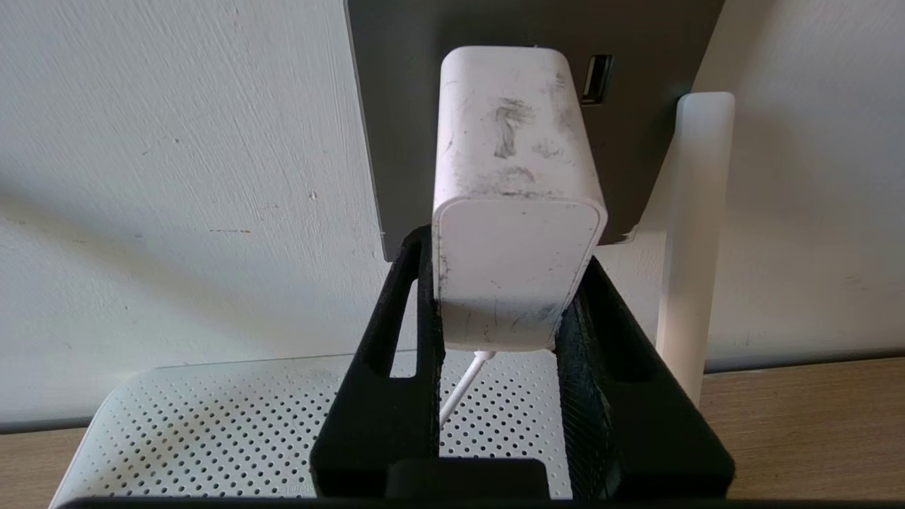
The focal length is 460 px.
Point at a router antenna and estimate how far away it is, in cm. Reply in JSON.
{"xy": [693, 233], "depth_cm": 13.3}
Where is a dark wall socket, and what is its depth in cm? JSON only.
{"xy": [396, 106], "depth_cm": 12.2}
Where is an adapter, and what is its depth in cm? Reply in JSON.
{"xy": [512, 206], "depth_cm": 8.1}
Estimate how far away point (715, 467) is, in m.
0.064
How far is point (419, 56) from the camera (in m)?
0.113
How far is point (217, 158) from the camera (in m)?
0.142
